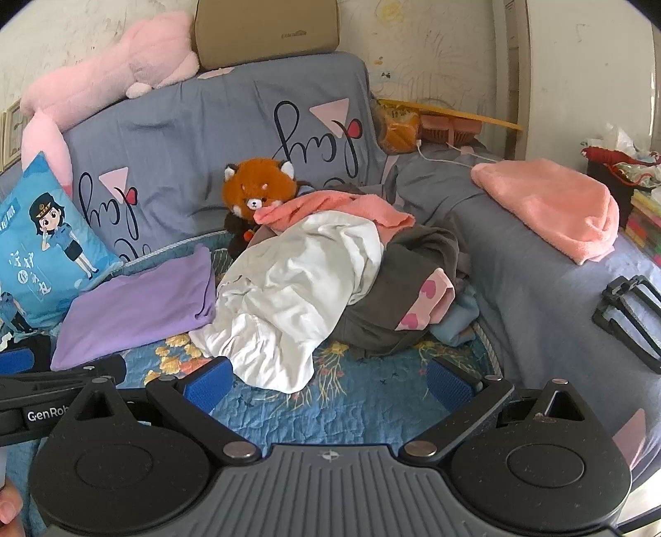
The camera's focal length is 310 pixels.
Which one is more distant from the lens: pixel [136, 302] or pixel [366, 117]? Pixel [366, 117].
Looking at this photo, is pixel [372, 192] or pixel [205, 315] farther from where the picture was taken? Pixel [372, 192].
Please tell me the depth of pixel [155, 397] as seen from the camera. 7.4 cm.
Roughly how far is pixel [372, 192] from pixel [155, 397] in the actual scene? 68.9 cm.
